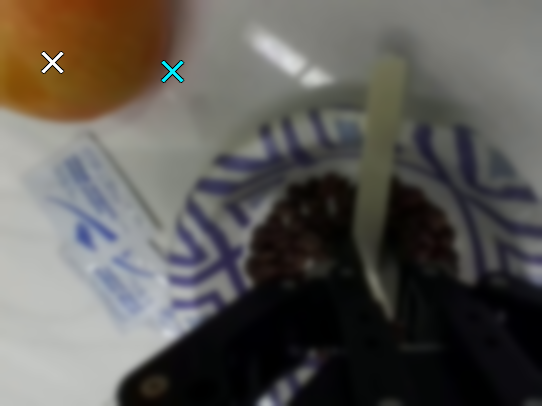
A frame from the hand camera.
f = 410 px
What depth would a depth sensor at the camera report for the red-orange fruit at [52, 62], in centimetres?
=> 12.0 cm
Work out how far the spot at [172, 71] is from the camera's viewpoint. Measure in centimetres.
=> 17.5 cm
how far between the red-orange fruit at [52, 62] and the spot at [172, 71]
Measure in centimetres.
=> 6.0 cm
